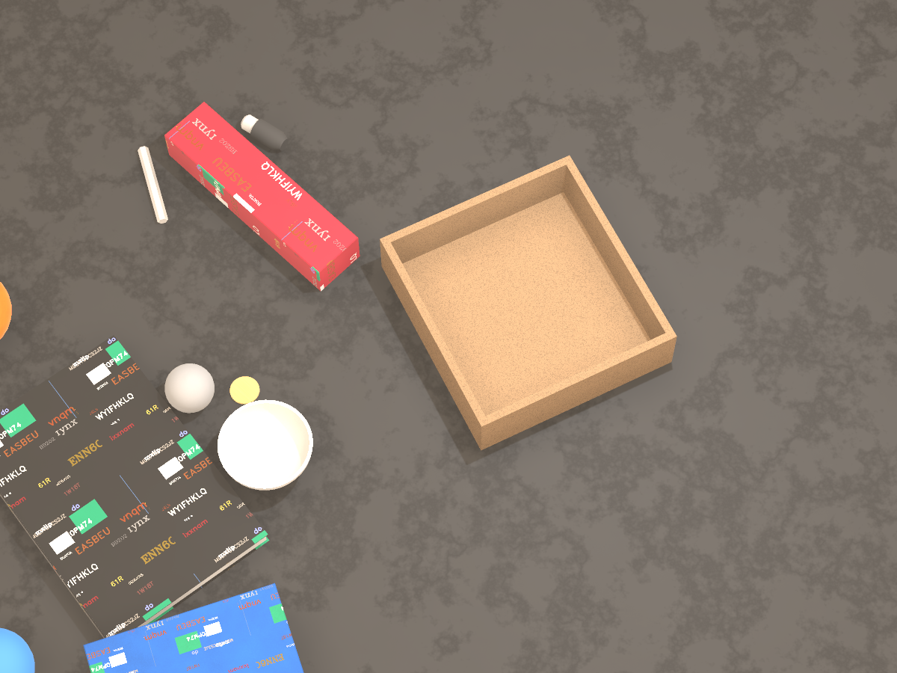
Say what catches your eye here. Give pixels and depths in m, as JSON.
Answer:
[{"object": "ball", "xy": [189, 388], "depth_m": 1.909}, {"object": "coin", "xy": [244, 389], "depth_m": 1.950}]

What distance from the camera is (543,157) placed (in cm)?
204.8

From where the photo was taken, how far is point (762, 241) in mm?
2011

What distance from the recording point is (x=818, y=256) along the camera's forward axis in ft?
6.575

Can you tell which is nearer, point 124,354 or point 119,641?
point 119,641

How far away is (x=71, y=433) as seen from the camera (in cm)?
191.9

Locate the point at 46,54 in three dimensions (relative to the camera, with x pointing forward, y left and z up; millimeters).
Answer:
(2096, 376, 264)

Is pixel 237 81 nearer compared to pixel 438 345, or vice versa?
pixel 438 345

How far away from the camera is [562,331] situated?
1.971 meters

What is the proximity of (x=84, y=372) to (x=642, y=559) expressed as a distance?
1.666ft

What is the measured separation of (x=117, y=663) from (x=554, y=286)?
20.18 inches

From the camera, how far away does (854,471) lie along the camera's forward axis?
1.918 metres

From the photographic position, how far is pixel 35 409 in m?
1.928

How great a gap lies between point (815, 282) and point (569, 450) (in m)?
0.275

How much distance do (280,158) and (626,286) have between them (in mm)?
341

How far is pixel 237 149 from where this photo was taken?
2.010m

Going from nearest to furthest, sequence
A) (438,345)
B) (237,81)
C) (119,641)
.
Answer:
(119,641)
(438,345)
(237,81)

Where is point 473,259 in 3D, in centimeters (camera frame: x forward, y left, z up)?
(200.1, -2.2, 6.9)
